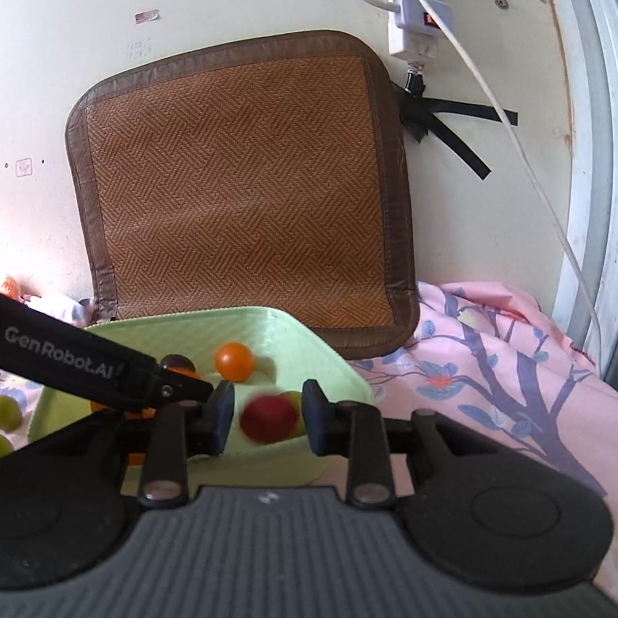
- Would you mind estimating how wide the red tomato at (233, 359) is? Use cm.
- 2.9 cm
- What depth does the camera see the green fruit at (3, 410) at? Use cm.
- 19.2 cm
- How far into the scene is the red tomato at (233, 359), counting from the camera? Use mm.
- 262 mm
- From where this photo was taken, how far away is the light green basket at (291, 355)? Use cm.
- 25.0 cm
